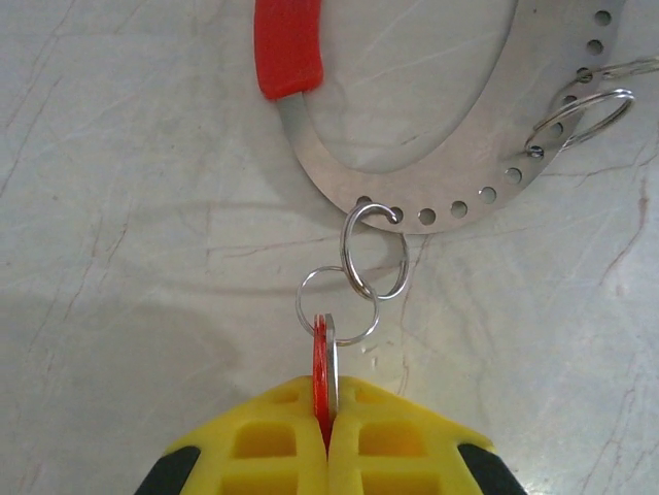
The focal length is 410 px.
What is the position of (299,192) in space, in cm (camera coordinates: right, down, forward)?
(-0.6, -1.5, 10.6)

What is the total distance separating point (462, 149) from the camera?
0.345 feet

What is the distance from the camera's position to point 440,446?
0.063 meters

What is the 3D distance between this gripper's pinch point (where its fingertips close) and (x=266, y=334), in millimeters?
23

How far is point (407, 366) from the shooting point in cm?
10.1

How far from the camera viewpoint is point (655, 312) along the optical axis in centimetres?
10.0

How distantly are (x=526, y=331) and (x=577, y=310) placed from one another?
0.045 feet

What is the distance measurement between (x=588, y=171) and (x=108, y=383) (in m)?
0.136

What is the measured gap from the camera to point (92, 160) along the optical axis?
0.359ft

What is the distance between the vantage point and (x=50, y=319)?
106mm

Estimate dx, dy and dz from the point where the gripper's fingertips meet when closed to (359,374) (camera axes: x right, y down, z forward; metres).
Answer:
(0.008, -0.004, 0.009)

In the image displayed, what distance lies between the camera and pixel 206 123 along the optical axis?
109 mm

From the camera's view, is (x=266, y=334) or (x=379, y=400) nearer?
(x=379, y=400)

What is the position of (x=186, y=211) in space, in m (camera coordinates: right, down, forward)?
(-0.036, -0.010, 0.107)

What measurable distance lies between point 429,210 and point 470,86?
0.035 meters

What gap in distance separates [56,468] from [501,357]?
0.384 ft

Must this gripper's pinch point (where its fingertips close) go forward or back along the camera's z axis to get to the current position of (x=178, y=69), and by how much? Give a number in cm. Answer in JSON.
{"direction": "forward", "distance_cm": 1.8}

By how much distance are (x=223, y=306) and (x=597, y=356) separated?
95 millimetres

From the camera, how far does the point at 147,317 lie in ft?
0.345

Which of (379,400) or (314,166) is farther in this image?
(314,166)

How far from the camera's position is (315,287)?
0.341 ft

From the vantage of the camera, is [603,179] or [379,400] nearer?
[379,400]

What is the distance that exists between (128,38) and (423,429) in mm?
122

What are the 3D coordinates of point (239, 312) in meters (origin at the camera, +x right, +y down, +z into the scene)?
(-0.022, 0.016, 0.104)

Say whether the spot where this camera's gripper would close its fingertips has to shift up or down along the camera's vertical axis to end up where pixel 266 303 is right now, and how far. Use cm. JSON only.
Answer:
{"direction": "up", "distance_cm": 2.1}
